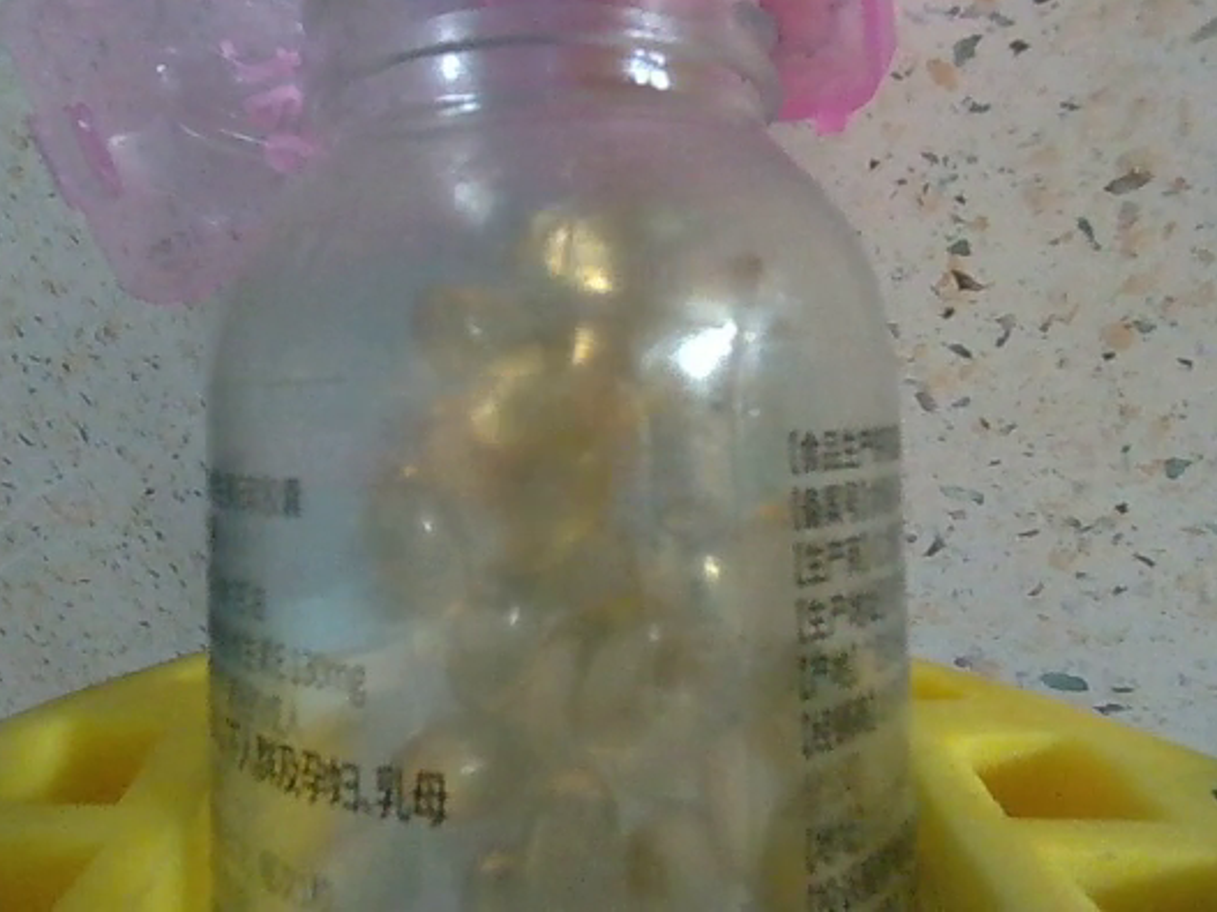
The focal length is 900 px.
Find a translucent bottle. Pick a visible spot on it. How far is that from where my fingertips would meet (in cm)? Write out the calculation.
Where the fingertips would meet: pixel (568, 686), depth ~ 9.3 cm
Translucent bottle: pixel (560, 587), depth ~ 5.0 cm
Forward = object depth - fingertip depth = 5.0 - 9.3 = -4.3 cm
Right of the fingertips ~ -0.1 cm
Down from the fingertips ~ -2.1 cm
Distance = sqrt(forward**2 + right**2 + down**2) = sqrt((-4.3)**2 + (-0.1)**2 + (-2.1)**2) = 4.8 cm
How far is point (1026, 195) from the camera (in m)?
0.10
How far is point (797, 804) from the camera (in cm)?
5.2
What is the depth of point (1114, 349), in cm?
9.9
